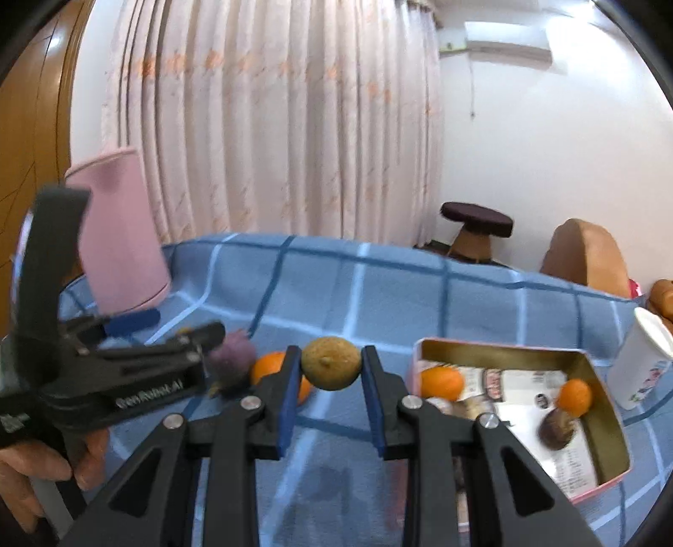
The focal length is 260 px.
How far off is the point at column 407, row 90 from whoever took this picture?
The depth is 1.573 meters.
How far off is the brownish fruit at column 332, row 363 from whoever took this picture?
The depth is 0.106 meters.
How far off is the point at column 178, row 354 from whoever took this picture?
The depth is 0.109 meters.
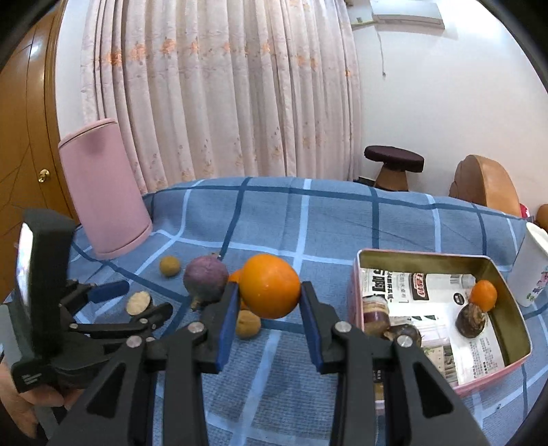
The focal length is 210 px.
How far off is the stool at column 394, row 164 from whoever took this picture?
The depth is 1.601 meters.
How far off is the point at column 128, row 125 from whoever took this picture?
The depth is 0.678 meters.
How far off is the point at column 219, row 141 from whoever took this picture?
The depth is 1.085 meters.
